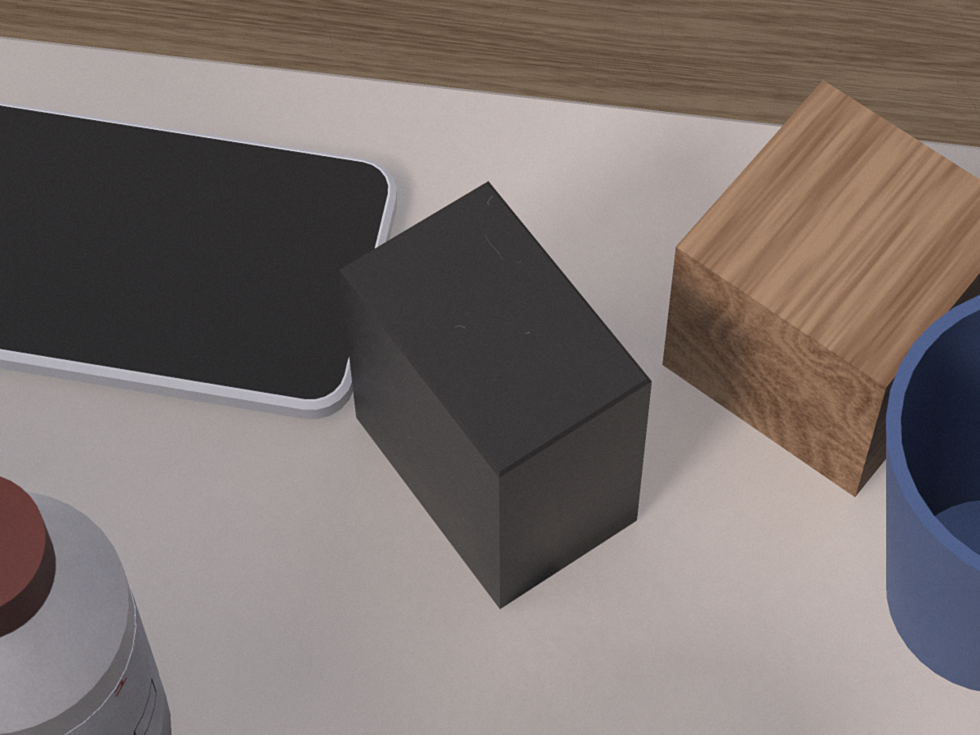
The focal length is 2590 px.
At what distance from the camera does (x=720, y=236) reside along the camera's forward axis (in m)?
0.581

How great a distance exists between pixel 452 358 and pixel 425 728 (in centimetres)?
9.3

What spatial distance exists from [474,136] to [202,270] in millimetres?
80

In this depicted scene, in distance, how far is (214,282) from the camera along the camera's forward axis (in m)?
0.633

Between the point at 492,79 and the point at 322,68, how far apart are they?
96 mm

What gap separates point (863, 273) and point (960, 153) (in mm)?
96

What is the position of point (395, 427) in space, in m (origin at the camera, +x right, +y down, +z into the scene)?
(-0.022, 0.014, 0.593)

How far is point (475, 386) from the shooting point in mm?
546

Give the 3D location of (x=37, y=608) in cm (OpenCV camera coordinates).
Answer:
(-8.7, 4.6, 49.8)

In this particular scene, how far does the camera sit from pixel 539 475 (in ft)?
1.804

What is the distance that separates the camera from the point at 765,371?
59.6 cm

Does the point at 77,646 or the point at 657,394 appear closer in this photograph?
the point at 77,646

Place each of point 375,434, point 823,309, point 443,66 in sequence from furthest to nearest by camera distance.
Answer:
point 443,66 > point 375,434 > point 823,309

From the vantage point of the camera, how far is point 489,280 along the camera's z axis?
558 mm

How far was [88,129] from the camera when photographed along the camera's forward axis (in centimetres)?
65.3

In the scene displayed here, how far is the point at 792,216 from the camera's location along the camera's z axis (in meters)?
0.583

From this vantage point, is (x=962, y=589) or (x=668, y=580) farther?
(x=668, y=580)
